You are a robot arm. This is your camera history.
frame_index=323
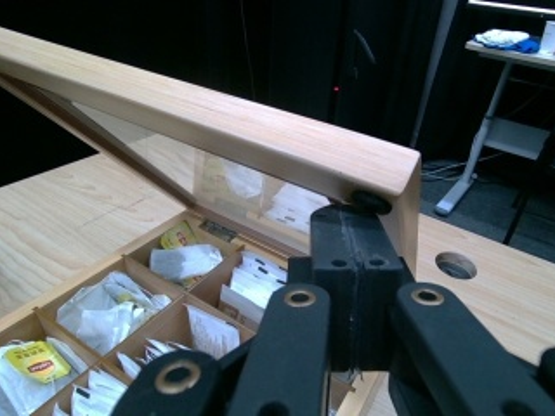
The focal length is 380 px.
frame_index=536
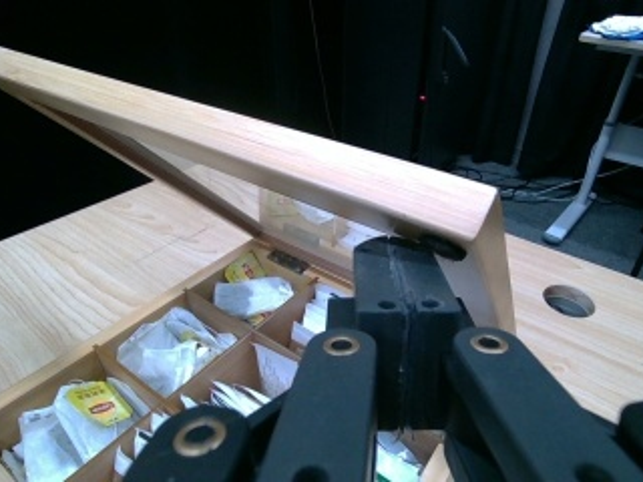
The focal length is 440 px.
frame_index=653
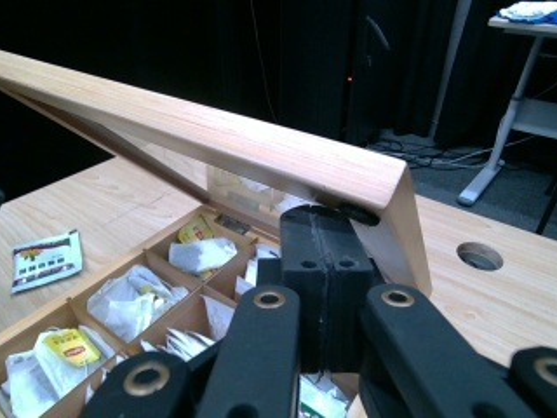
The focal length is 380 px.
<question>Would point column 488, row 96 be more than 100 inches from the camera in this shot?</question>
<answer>no</answer>
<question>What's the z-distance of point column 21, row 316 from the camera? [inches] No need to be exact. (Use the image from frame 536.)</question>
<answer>The camera is 16 inches from point column 21, row 316.</answer>
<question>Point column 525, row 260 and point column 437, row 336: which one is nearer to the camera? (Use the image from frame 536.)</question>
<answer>Point column 437, row 336, it seems.</answer>
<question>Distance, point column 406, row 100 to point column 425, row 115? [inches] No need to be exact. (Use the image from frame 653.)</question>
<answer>Approximately 6 inches.</answer>
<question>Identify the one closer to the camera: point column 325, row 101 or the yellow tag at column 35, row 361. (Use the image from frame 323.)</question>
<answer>The yellow tag at column 35, row 361 is closer.</answer>
